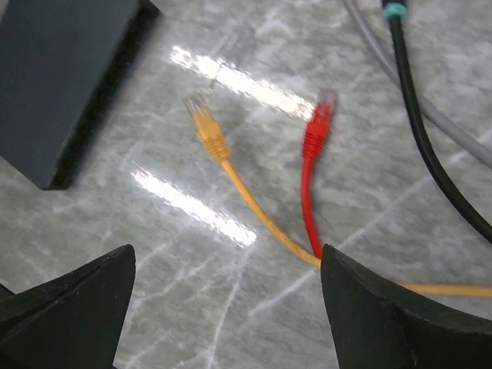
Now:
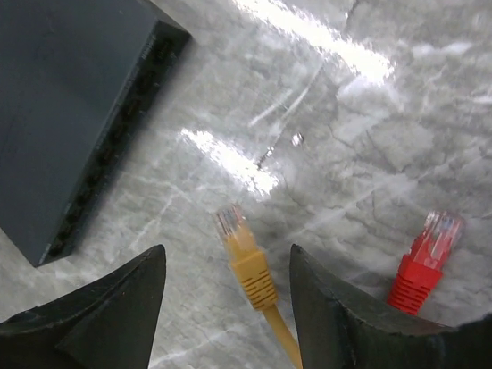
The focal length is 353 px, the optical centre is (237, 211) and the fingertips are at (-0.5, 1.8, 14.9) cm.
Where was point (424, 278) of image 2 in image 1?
[319, 130]
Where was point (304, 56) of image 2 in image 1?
[233, 14]
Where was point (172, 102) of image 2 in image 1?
[149, 56]
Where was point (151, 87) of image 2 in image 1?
[134, 44]
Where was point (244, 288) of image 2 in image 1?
[207, 148]
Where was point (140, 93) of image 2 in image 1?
[128, 46]
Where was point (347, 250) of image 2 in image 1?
[273, 130]
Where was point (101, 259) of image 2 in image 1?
[94, 185]
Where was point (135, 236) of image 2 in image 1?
[123, 159]
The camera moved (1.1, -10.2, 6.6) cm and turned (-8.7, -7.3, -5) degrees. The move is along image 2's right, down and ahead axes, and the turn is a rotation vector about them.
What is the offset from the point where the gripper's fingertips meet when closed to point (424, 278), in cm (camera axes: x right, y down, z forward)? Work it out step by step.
In image 1: (319, 130)
Lens distortion: small
Corrected for the turn = (319, 130) rotated by (8.7, 7.3, 5) degrees = (383, 77)
Disparity in y = 77 − 278 = -201 px
Pixels from centre = 77 − 211 = -134 px
Depth = (focal length × move down − pixels from centre × move ahead) / disparity = (353 × (-10.2) − (-134) × 6.6) / (-201) = (-3600.6 − (-884.4)) / (-201) = -2716.2 / (-201) = 13.5 cm
Right of the camera = (x − centre x) × depth / focal length = (424 − 237) × 13.5 / 353 = 7.2 cm
Down from the camera = (y − centre y) × depth / focal length = (278 − 211) × 13.5 / 353 = 2.6 cm
From the fingertips = (right, down, depth) − fingertips = (7.2, 2.6, 13.5) − (-0.5, 1.8, 14.9) = (7.7, 0.8, -1.4) cm
Would closing now pinch that exact spot? no
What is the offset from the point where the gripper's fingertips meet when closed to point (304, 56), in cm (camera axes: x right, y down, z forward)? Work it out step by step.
In image 1: (233, 14)
Lens distortion: small
Corrected for the turn = (233, 14) rotated by (8.7, 7.3, 5) degrees = (302, -64)
Disparity in y = -64 − 56 = -120 px
Pixels from centre = -64 − 211 = -275 px
Depth = (focal length × move down − pixels from centre × move ahead) / disparity = (353 × (-10.2) − (-275) × 6.6) / (-120) = (-3600.6 − (-1815)) / (-120) = -1785.6 / (-120) = 14.9 cm
Right of the camera = (x − centre x) × depth / focal length = (304 − 237) × 14.9 / 353 = 2.8 cm
Down from the camera = (y − centre y) × depth / focal length = (56 − 211) × 14.9 / 353 = -6.5 cm
From the fingertips = (right, down, depth) − fingertips = (2.8, -6.5, 14.9) − (-0.5, 1.8, 14.9) = (3.3, -8.3, 0.0) cm
Would closing now pinch that exact spot? no
